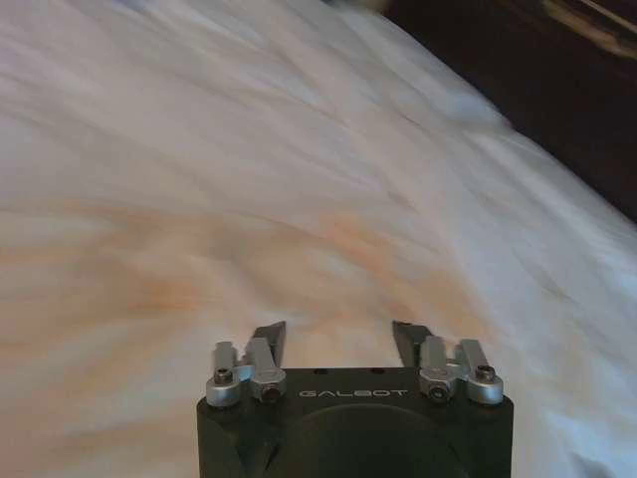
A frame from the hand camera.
What's the range from the camera to the spot at x=508, y=100? (in inches) Answer in a sentence. -> Seen from the camera, the spot at x=508, y=100 lies at a depth of 49.6 in.
In this picture, how far from the camera is the spot at x=93, y=439? (in inches) Answer in a sentence. -> The distance from the camera to the spot at x=93, y=439 is 9.8 in.
Do you think the spot at x=74, y=329 or the spot at x=519, y=71 is closer to the camera? Answer in a sentence. -> Between the spot at x=74, y=329 and the spot at x=519, y=71, the lens is nearest to the spot at x=74, y=329.
How much distance lies between the spot at x=93, y=439 and the spot at x=508, y=100, point to point? (in inches) Answer in a sentence. -> distance from the spot at x=93, y=439 to the spot at x=508, y=100 is roughly 54.9 in
How far is the spot at x=74, y=329 located from the spot at x=519, y=87? (in inches) Answer in a sentence. -> The real-world distance between the spot at x=74, y=329 and the spot at x=519, y=87 is approximately 53.7 in.
